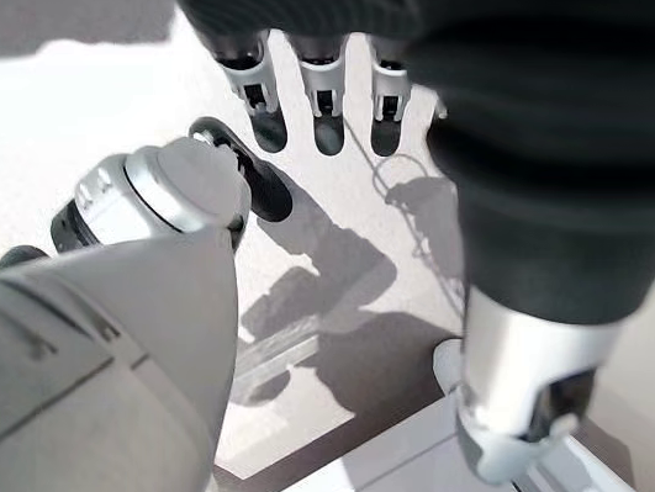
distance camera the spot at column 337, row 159 658 millimetres
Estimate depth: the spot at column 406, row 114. 652 millimetres
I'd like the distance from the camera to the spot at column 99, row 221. 252 millimetres
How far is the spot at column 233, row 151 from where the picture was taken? 582 millimetres
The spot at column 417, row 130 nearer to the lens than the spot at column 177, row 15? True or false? false
